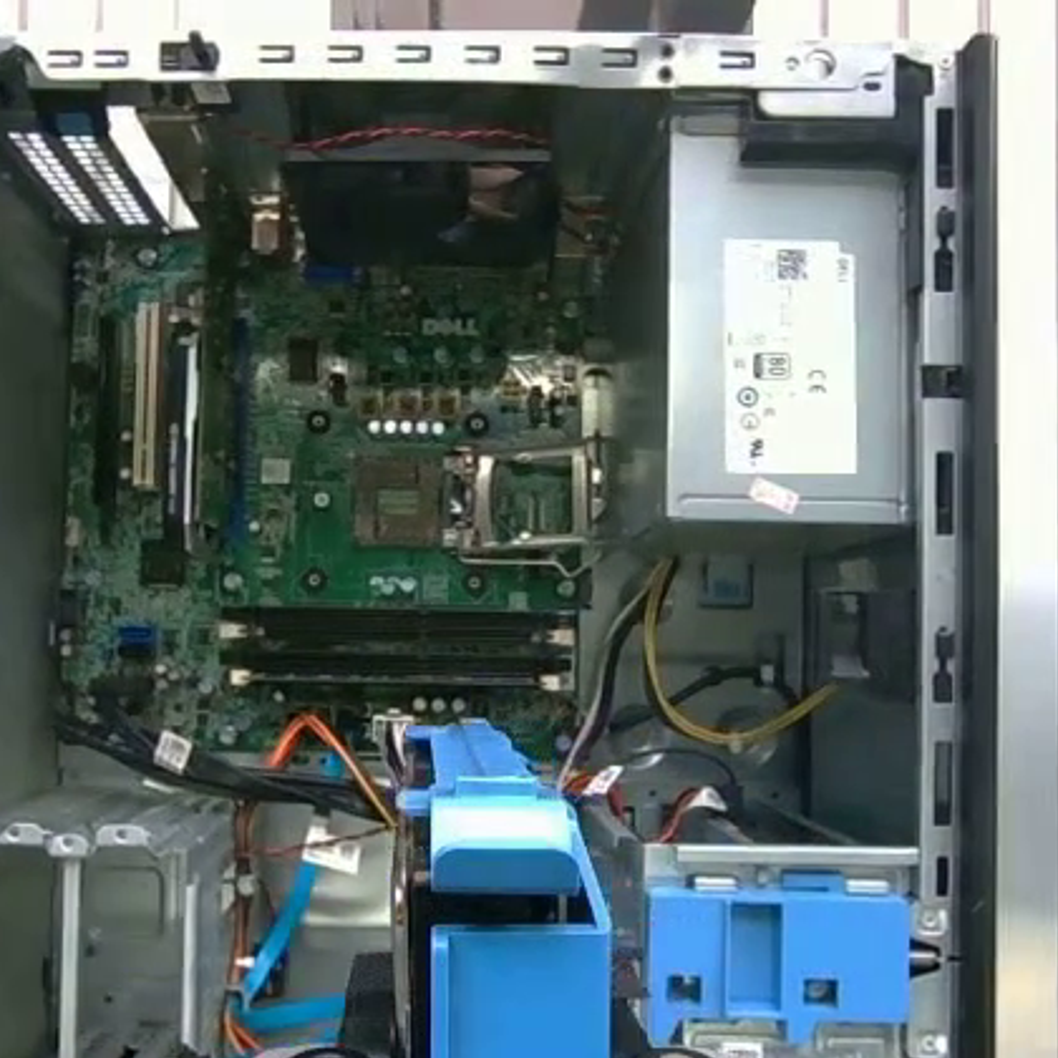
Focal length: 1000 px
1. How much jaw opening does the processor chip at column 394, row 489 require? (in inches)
Approximately 1.5 inches.
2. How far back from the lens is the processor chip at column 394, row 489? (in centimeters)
Estimated at 46.9 centimeters.
